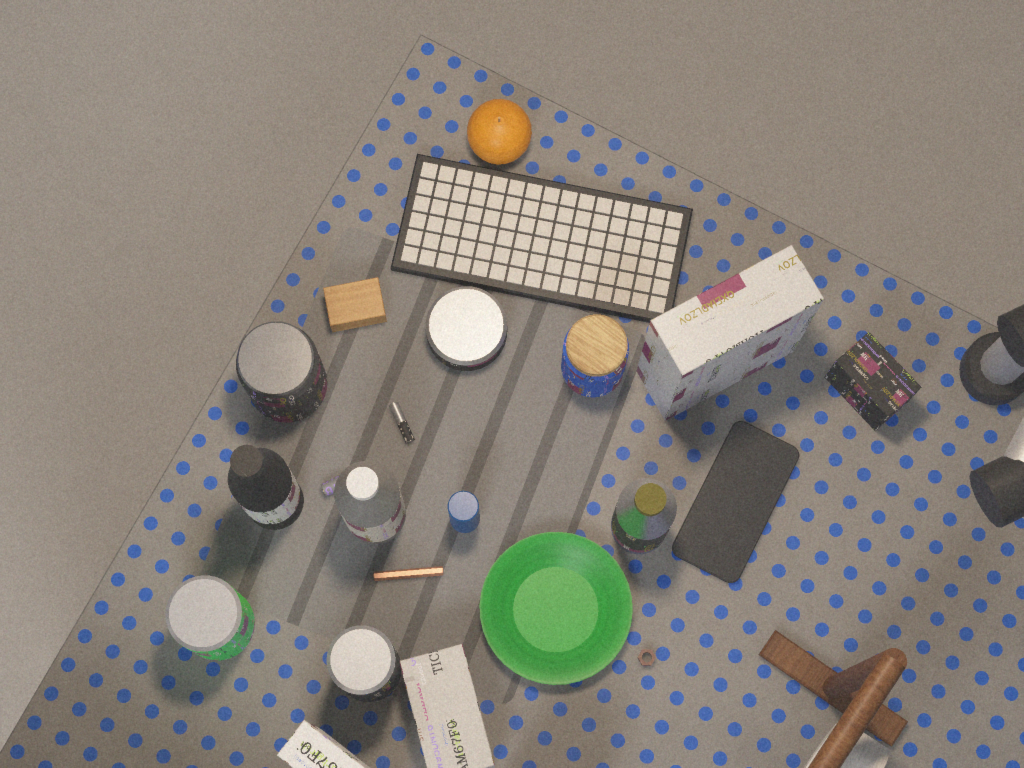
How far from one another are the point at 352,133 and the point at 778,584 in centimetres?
135.9

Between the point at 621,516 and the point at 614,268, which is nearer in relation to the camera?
the point at 621,516

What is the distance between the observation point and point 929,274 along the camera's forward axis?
308.7 cm

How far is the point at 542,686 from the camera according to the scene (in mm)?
2013

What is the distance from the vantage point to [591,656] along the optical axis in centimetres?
200.6

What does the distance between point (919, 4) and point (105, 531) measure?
152.9cm

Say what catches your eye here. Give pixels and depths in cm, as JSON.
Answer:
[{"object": "plate", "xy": [556, 608], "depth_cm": 202.6}, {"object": "can", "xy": [364, 663], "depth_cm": 189.6}]

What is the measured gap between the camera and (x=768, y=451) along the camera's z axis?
6.752 ft

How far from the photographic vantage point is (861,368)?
6.592ft

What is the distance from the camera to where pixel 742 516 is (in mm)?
2043

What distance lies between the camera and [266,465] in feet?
6.101

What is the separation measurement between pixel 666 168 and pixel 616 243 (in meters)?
0.107

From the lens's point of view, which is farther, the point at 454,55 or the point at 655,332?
the point at 454,55

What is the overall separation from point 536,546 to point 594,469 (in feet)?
0.341

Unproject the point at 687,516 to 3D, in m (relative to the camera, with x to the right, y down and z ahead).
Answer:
(0.181, 0.136, 2.043)

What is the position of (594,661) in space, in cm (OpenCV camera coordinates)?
(8.3, 28.0, 200.2)

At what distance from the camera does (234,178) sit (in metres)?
3.119

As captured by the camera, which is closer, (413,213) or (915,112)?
(413,213)
